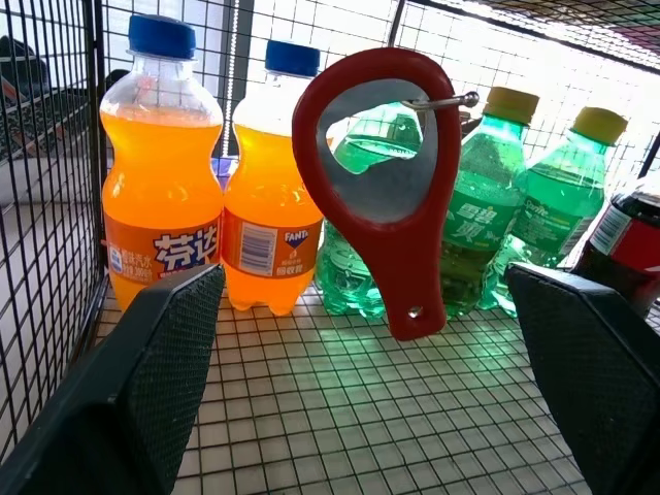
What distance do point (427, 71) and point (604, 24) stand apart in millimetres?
259

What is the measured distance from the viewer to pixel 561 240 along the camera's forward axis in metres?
0.285

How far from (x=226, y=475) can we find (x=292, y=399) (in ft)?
0.169

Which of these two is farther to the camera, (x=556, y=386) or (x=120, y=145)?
(x=120, y=145)

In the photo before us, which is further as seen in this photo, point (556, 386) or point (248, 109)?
point (248, 109)

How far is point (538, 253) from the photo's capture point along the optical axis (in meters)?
0.293

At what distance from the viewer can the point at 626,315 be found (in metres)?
0.068

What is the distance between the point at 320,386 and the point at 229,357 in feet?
0.172

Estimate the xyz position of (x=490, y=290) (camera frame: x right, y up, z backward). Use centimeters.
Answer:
(12.5, -3.3, -32.1)

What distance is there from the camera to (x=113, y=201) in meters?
0.200

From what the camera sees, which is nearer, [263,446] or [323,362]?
[263,446]

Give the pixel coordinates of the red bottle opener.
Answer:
(387,186)

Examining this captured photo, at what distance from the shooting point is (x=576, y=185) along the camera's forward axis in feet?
0.902

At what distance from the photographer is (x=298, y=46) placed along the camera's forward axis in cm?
21.1

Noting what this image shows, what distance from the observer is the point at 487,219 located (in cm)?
26.0

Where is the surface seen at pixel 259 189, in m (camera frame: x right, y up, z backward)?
(-0.040, 0.033, -0.224)

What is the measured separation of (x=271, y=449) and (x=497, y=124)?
0.754ft

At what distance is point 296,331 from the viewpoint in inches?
10.14
